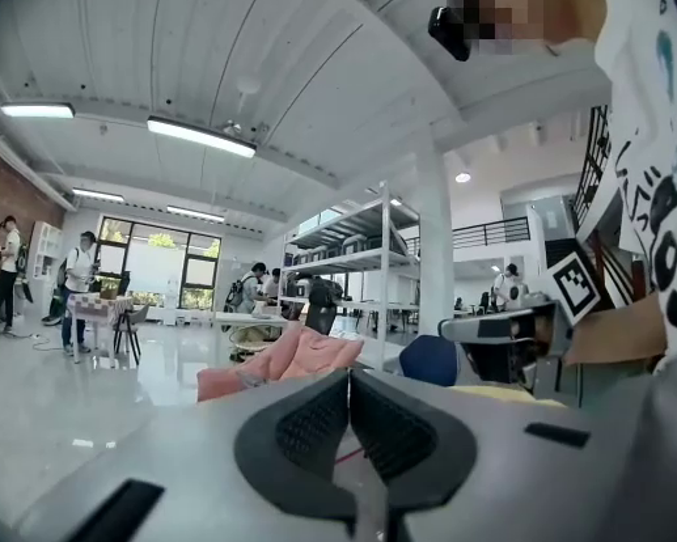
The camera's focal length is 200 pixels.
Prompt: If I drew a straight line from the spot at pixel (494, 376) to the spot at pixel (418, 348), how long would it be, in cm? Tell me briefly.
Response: ~126 centimeters

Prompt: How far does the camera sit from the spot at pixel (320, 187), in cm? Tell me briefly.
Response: Its depth is about 327 centimeters.

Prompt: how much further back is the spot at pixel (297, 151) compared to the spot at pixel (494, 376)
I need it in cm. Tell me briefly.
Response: I'd say 216 centimeters.

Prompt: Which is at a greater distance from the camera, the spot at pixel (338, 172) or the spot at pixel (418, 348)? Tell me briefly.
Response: the spot at pixel (338, 172)

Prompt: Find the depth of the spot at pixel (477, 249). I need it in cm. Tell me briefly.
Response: Roughly 609 centimeters.

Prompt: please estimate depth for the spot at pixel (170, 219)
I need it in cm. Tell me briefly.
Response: I'd estimate 411 centimeters.

